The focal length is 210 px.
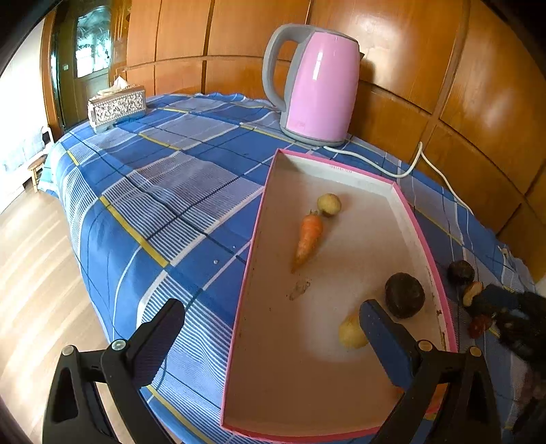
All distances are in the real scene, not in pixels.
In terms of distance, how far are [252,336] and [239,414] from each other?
5.7cm

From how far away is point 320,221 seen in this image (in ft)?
0.645

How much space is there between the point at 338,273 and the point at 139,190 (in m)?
0.249

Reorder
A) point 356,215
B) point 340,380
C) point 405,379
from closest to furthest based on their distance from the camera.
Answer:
point 405,379
point 340,380
point 356,215

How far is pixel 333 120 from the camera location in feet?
1.117

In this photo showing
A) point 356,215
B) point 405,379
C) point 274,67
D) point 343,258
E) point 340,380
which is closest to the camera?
point 405,379

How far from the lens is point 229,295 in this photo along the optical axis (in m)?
0.154

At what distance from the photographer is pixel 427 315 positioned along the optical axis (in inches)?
6.17

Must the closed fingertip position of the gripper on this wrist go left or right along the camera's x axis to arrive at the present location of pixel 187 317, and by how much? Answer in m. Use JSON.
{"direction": "left", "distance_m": 0.063}

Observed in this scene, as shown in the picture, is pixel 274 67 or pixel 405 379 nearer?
pixel 405 379

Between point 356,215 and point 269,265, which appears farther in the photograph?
point 356,215

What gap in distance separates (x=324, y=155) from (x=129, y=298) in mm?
362

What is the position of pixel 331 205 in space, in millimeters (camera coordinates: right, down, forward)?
(66, -35, 219)

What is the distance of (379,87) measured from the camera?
1.221 ft

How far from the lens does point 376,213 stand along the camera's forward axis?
0.837 ft

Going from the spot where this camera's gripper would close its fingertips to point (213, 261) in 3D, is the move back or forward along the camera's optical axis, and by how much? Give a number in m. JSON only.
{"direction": "forward", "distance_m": 0.042}

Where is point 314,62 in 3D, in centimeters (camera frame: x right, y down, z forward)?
(7.6, -30.6, 26.4)

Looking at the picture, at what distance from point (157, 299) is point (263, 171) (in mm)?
215

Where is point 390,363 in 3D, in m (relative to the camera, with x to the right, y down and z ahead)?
(0.051, 0.054, 0.067)

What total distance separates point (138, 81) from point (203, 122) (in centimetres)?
90.6

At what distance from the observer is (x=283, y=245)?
0.196 m

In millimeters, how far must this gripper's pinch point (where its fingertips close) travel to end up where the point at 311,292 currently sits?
49

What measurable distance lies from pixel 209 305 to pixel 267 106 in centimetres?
56.9

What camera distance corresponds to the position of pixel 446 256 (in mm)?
240

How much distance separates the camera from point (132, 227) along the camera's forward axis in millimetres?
184

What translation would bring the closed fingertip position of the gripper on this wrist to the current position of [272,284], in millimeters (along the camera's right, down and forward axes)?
(1, 3, 36)

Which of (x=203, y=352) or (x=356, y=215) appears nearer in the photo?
(x=203, y=352)
